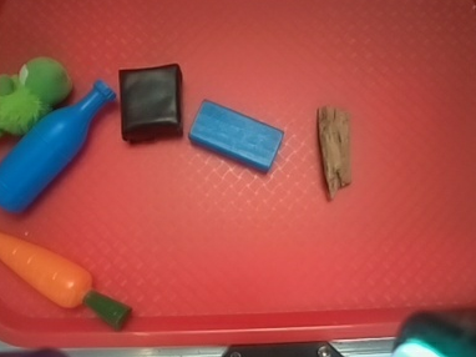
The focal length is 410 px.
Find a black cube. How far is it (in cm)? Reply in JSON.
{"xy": [150, 101], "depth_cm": 27.8}
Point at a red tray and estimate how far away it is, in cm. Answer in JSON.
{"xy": [242, 285], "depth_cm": 28.8}
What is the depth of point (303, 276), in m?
0.29
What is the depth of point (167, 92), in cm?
27.8
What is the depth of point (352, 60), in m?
0.30
